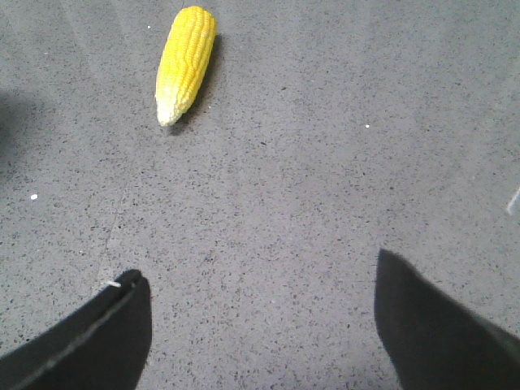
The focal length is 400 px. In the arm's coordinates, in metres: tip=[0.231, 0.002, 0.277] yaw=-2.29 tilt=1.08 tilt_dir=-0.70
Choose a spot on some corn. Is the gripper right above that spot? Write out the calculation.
Corn: pixel (184, 58)
Where the gripper would land: below the picture
Offset right in the picture: about -0.084 m
Offset up in the picture: about 0.321 m
Picture right, in the arm's axes = (cos(yaw), sin(yaw)) = (cos(-2.29), sin(-2.29)) = (-0.659, -0.752)
Picture up, in the arm's axes = (-sin(yaw), cos(yaw)) = (0.752, -0.659)
Move = offset right * picture right + offset up * picture up = -0.084 * (-0.659, -0.752) + 0.321 * (0.752, -0.659) = (0.297, -0.148) m
Target = tip + move = (0.231, 0.002) + (0.297, -0.148) = (0.528, -0.146) m
Distance to move = sqrt(0.297^2 + (-0.148)^2) = 0.332 m
Lined up (within 0.02 m)? 0.332 >= 0.02, so no
